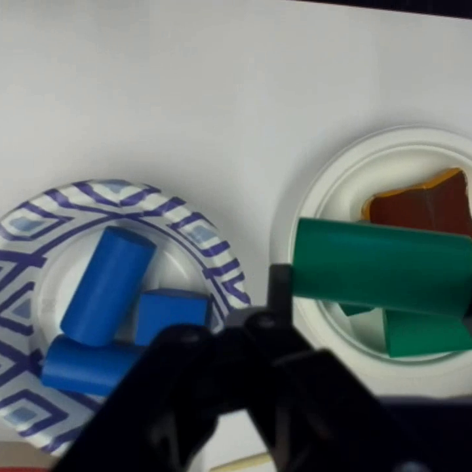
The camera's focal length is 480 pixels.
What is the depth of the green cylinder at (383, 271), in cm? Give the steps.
Actual size: about 2.8 cm
Edge pixels: (379, 306), (389, 226)
Size in the image = sqrt((389 - 379)^2 + (306 - 226)^2) = 81 px
Depth = focal length * actual size / size in the image = 480 * 2.8 / 81 = 16.6 cm
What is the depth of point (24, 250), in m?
0.254
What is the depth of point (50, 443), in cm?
24.7
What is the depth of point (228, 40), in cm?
27.8
